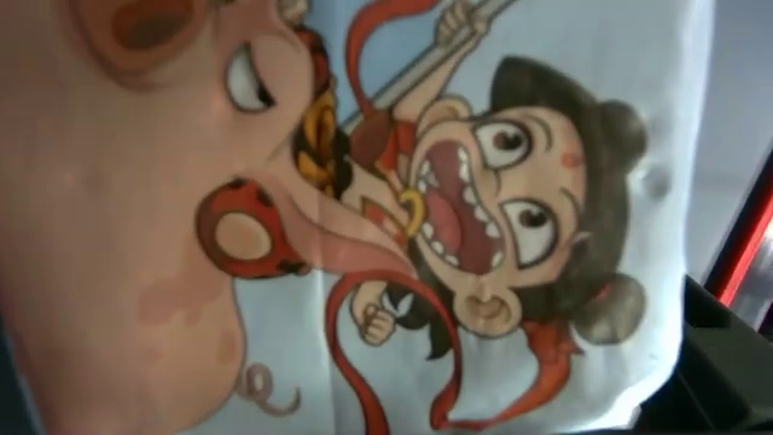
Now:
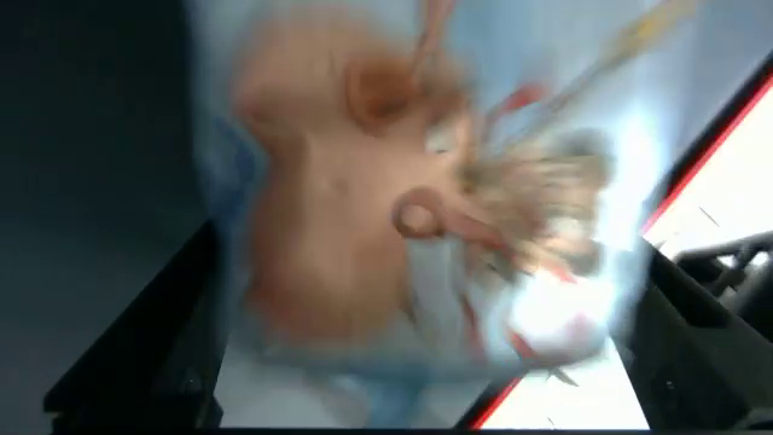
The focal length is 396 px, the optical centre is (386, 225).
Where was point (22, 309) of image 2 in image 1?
out of view
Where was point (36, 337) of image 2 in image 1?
out of view
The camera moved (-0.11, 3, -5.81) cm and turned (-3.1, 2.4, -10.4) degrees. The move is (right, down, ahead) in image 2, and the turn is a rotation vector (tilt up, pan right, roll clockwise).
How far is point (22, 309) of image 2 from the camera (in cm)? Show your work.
Same point in image 1: out of view, so can't triangulate
Depth ~ 15.2 cm
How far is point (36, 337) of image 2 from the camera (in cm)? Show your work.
Same point in image 1: out of view, so can't triangulate
Depth ~ 15.5 cm
